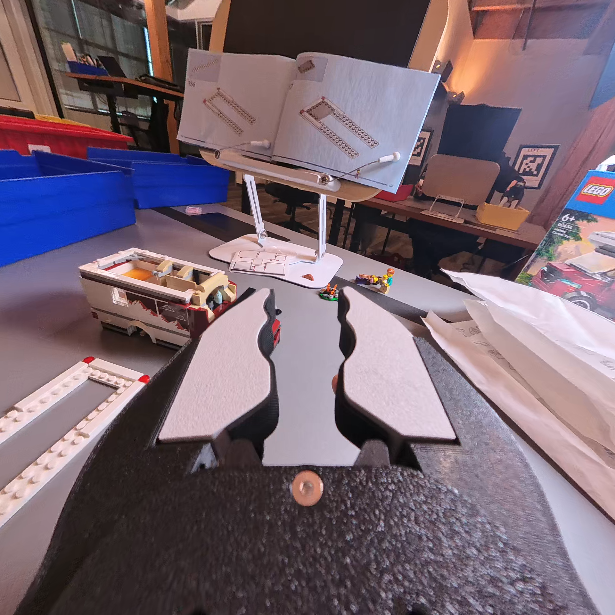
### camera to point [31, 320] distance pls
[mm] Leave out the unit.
264

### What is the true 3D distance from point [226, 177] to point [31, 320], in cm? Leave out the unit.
64.0

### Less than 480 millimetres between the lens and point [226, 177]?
nope

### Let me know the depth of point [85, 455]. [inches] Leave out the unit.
6.7

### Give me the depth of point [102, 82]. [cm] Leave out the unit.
265.8

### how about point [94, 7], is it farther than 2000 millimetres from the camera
yep

